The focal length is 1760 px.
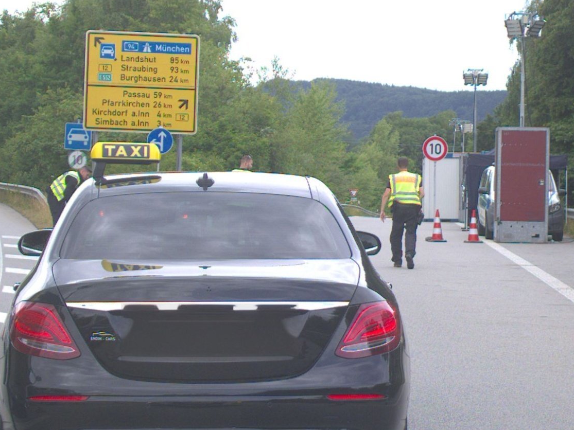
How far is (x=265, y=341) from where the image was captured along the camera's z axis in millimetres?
7108

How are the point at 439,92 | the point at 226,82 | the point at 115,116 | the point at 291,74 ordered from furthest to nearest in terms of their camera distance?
the point at 291,74 > the point at 226,82 > the point at 115,116 > the point at 439,92

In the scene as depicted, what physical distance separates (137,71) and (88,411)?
148ft

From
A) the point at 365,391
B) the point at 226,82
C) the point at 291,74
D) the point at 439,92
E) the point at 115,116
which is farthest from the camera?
the point at 291,74

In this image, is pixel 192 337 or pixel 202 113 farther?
pixel 202 113

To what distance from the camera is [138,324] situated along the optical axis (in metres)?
7.06

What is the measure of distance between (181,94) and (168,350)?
44.9 metres

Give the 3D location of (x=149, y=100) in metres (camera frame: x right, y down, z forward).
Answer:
(-4.04, -3.35, 51.70)

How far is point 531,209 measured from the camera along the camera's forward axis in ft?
135

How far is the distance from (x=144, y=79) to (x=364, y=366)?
45070mm

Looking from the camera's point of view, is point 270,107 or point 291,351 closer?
point 291,351

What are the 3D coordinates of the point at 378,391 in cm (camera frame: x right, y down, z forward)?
(36, 70, 708)

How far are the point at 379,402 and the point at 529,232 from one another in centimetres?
3436

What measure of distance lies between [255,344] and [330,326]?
0.34 m

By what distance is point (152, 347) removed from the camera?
6.75 meters

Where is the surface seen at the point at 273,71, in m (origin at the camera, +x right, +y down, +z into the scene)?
(-0.51, -5.20, 64.06)

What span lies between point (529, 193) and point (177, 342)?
34.5m

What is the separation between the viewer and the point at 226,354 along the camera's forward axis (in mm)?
7129

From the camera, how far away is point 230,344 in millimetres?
7200

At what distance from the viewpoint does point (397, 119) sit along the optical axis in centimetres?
4172

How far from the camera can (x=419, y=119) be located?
4170cm

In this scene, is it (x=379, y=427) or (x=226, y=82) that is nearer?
(x=379, y=427)

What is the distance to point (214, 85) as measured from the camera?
203 ft
